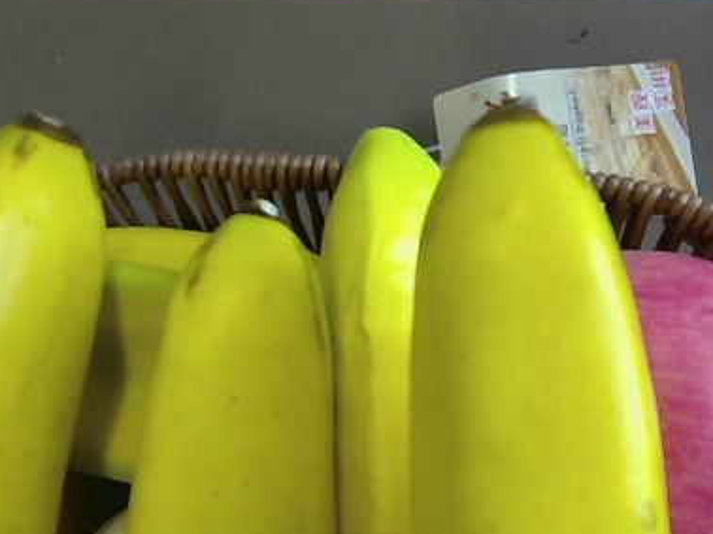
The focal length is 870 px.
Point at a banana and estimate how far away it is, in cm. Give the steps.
Position in the image: (540, 504)
Edges: (414, 489), (662, 473)
Size in pixels = sqrt((662 - 414)^2 + (489 - 473)^2) = 249 px
True size: about 3.3 cm
Depth = focal length * true size / size in pixels = 870 * 3.3 / 249 = 11.5 cm
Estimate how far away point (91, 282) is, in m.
0.182
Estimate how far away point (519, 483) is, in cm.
10.6
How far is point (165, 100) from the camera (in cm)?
27.4
